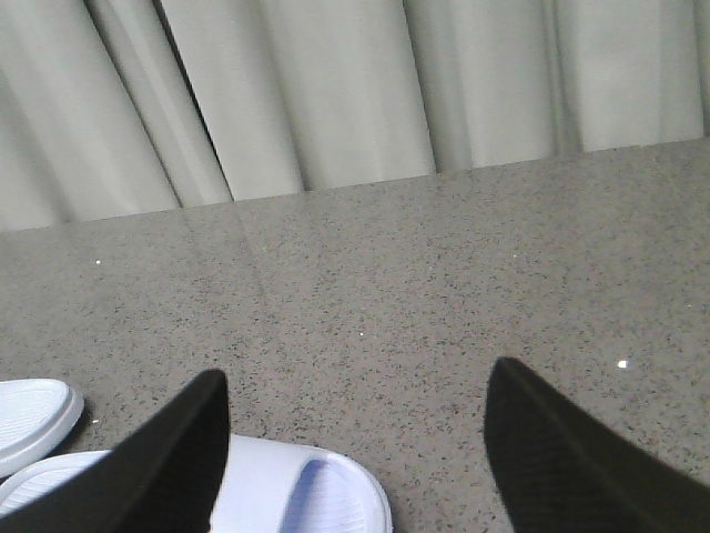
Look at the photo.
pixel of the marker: not in this picture
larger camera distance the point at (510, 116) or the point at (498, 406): the point at (510, 116)
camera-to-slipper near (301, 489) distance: 11.2 in
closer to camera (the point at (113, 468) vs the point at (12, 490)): the point at (113, 468)
